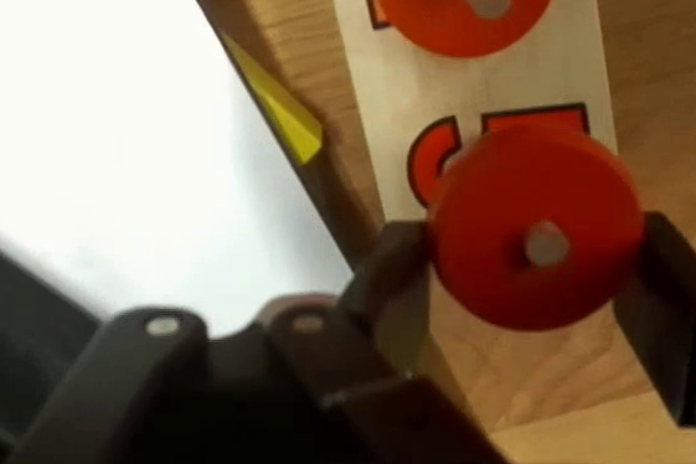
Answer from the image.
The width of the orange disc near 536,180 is 3.5 centimetres.
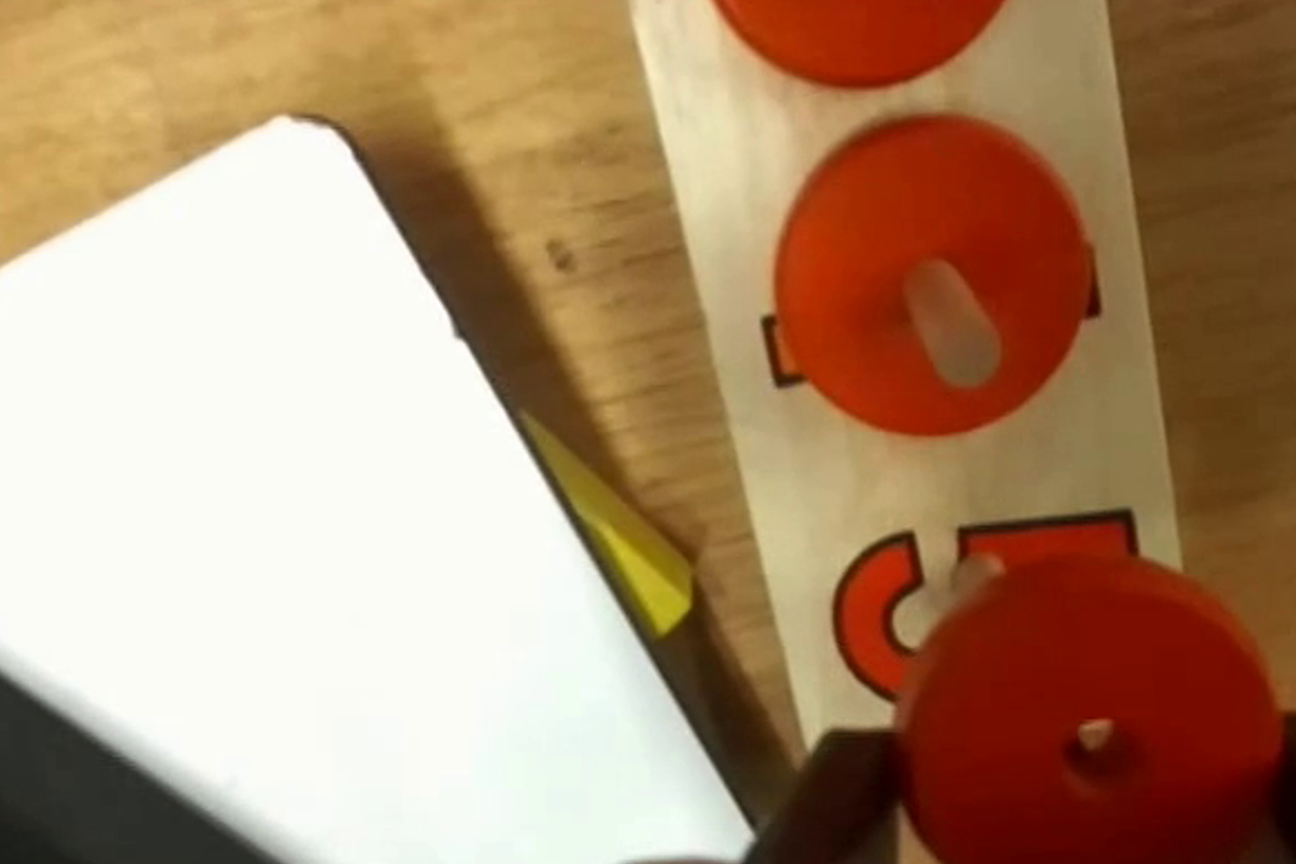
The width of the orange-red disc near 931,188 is 3.6 centimetres.
